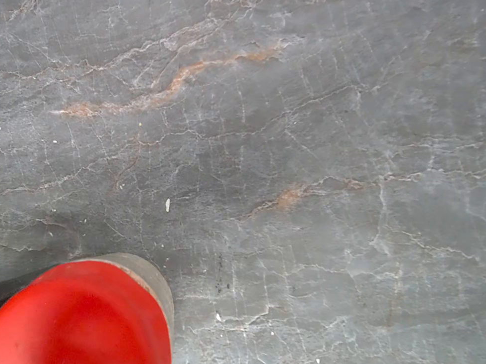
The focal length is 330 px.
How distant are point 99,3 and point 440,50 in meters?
0.25

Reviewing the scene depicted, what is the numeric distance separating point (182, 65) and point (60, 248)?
157 millimetres

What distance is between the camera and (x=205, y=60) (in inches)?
10.24

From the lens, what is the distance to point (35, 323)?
0.09 metres

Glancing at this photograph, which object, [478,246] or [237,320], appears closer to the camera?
[237,320]

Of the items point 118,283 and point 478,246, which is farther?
point 478,246

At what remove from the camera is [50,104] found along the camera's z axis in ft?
0.76

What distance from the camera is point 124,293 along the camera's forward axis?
110mm

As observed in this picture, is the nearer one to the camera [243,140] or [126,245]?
[126,245]

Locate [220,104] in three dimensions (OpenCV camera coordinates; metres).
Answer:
(-0.019, -0.053, 0.257)

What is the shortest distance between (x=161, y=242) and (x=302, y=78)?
15.0 centimetres

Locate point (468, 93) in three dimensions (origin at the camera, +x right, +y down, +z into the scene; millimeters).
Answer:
(145, -54, 290)

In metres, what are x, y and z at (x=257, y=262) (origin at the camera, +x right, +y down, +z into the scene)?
(0.008, 0.053, 0.244)

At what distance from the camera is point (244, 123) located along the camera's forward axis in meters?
0.26

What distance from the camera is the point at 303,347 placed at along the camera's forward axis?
24.1 cm

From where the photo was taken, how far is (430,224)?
27.1 cm

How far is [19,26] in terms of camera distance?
0.24 m

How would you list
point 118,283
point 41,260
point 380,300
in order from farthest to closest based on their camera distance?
point 380,300 → point 41,260 → point 118,283

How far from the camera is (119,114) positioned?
9.50 inches

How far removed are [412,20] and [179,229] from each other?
214 mm

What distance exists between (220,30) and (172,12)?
1.51 inches

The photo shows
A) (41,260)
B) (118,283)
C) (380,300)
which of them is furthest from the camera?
(380,300)

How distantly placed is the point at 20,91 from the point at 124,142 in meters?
0.09
